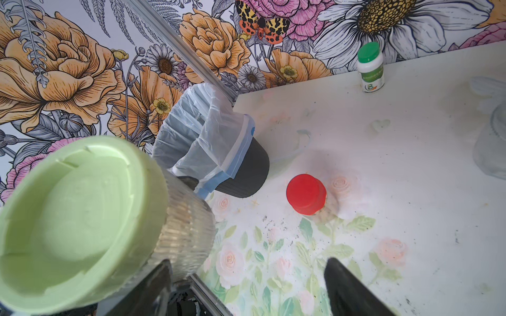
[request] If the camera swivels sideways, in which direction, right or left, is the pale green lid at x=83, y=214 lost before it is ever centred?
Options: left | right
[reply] right
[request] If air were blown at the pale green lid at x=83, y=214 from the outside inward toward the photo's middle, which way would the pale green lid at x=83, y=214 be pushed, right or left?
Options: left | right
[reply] right
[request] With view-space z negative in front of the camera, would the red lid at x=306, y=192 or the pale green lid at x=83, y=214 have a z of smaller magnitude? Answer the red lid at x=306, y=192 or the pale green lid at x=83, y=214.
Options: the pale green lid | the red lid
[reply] the pale green lid
